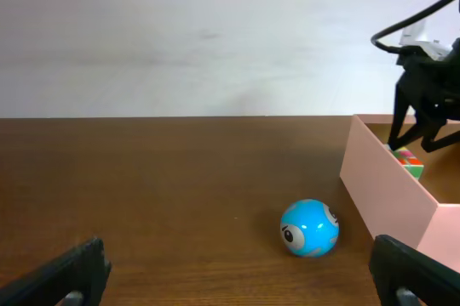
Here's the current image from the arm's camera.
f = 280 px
Tell me the width of the blue ball seen at (310,226) in the real world. (in cm)
=> Just about 5.6 cm.
The multicoloured puzzle cube seen at (416,166) is how far from the camera in cm?
=> Depth: 34.3 cm.
